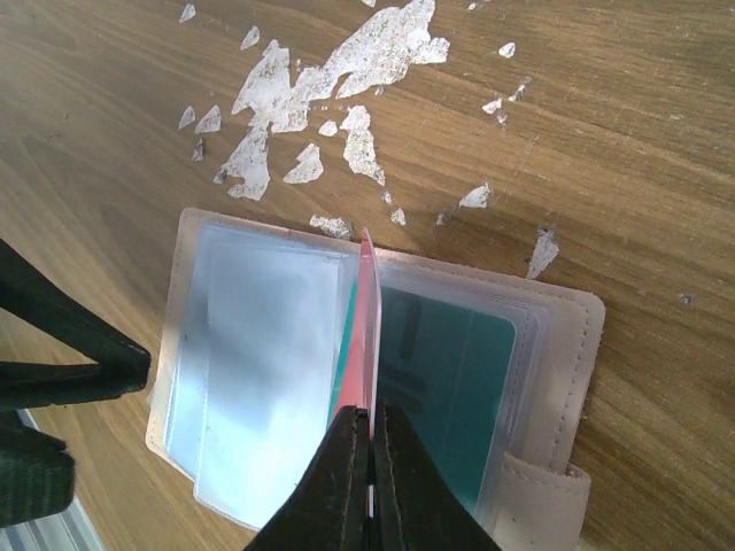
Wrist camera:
the card holder @ [555, 320] approach-axis distance ahead of gripper: 2.5 cm
left or right from the jaws to the teal credit card @ [445, 352]: Right
vertical fingertip jog to the card holder @ [555, 320] in wrist frame: 1.2 cm up
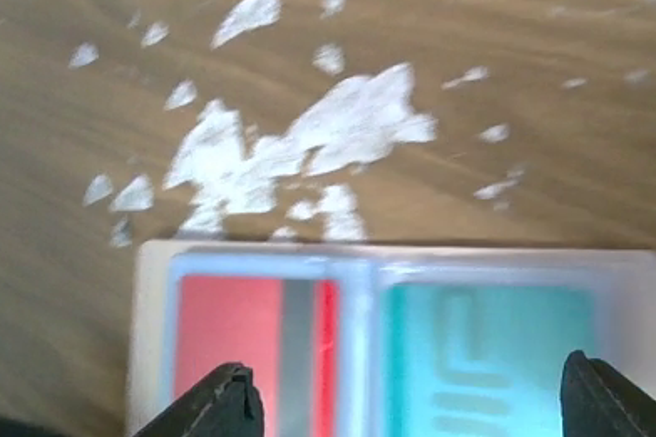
the teal credit card @ [476, 357] approach-axis distance ahead of gripper: 5.4 cm
left or right from the jaws to the red credit card @ [266, 323]: Left
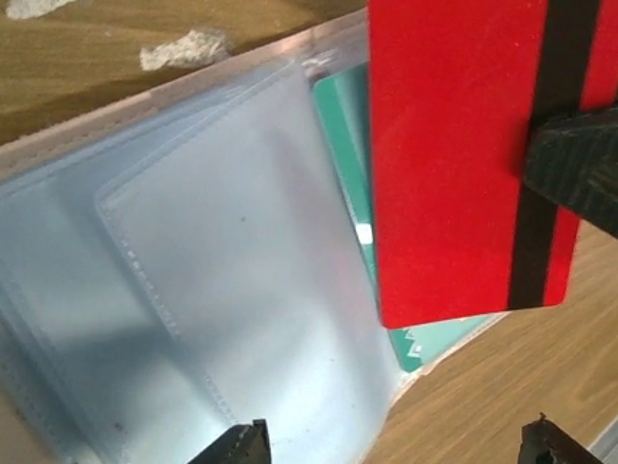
the red credit card @ [478, 62] approach-axis distance ahead of gripper: 5.5 cm
left or right from the jaws to the red credit card @ [478, 62]: Right
